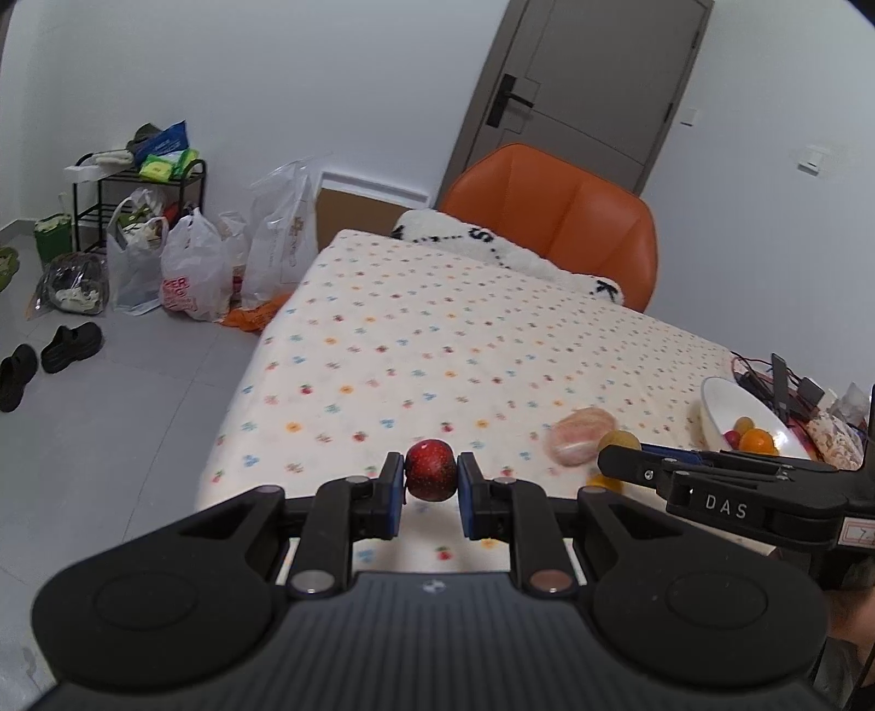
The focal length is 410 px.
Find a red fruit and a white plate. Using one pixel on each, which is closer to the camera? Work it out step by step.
Red fruit: pixel (430, 462), depth ≈ 15.1 cm
White plate: pixel (727, 401), depth ≈ 38.0 cm
Comparison: 15.1 < 38.0
Closer to the camera: red fruit
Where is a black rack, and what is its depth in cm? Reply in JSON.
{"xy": [104, 208], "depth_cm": 134.6}
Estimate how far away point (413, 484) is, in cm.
15.0
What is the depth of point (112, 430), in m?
0.89
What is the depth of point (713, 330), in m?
1.17
